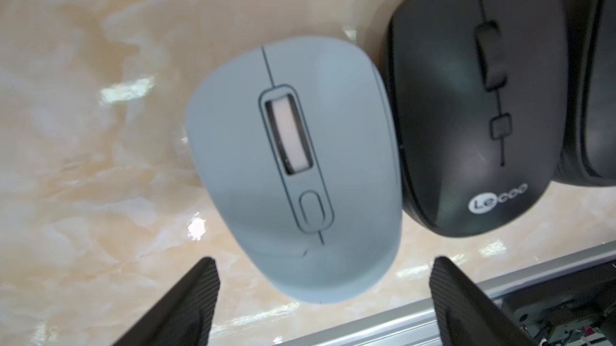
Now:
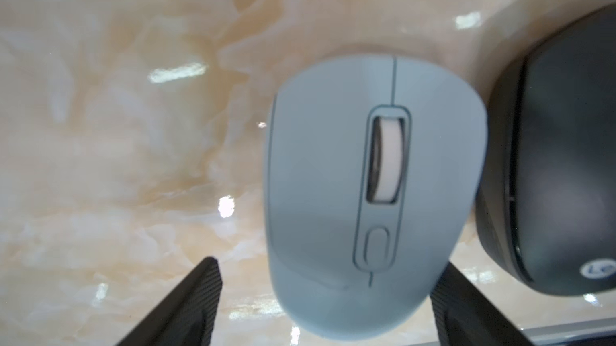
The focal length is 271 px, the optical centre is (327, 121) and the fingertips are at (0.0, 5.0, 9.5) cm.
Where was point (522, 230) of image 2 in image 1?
[413, 176]
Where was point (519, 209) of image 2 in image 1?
[408, 156]
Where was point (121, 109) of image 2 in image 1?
[1, 91]
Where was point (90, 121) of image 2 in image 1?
out of view
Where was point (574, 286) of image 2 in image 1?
[470, 225]
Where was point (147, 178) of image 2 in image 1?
[45, 166]
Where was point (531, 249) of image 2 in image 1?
[424, 194]
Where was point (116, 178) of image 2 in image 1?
[8, 170]
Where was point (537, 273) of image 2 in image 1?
[435, 216]
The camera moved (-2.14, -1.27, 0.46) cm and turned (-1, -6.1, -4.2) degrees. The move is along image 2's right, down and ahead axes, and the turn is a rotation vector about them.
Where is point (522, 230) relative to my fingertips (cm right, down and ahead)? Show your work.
Match in image 1: (413, 176)
Lens distortion: small
Without the rotation = (413, 176) rotated by (1, 6.1, 4.2) degrees = (441, 181)
Parallax in x = 441 - 522 = -81 px
Pixels from centre = 441 - 327 = 114 px
Depth = (focal length * move right - pixels from centre * move ahead) / parallax = (271 * (-2.14) - 114 * 0.46) / (-81) = (-579.94 - 52.44) / (-81) = -632.38 / (-81) = 7.8 cm
Right of the camera ≈ 5.6 cm
Down from the camera ≈ 2.9 cm
From the fingertips = (right, down, depth) - fingertips = (5.6, 2.9, 7.8) - (0.0, 5.0, 9.5) = (5.6, -2.1, -1.7) cm
Is that point where the fingertips would close? no
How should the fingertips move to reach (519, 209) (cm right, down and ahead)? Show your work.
Match in image 1: (408, 156)
Lens distortion: small
Without the rotation = (408, 156) rotated by (1, 6.1, 4.2) degrees = (438, 160)
Parallax in x = 438 - 519 = -81 px
Pixels from centre = 438 - 327 = 111 px
Depth = (focal length * move right - pixels from centre * move ahead) / parallax = (271 * (-2.14) - 111 * 0.46) / (-81) = (-579.94 - 51.06) / (-81) = -631 / (-81) = 7.8 cm
Right of the camera ≈ 5.6 cm
Down from the camera ≈ 2.4 cm
From the fingertips = (right, down, depth) - fingertips = (5.6, 2.4, 7.8) - (0.0, 5.0, 9.5) = (5.6, -2.6, -1.7) cm
Is that point where the fingertips would close? no
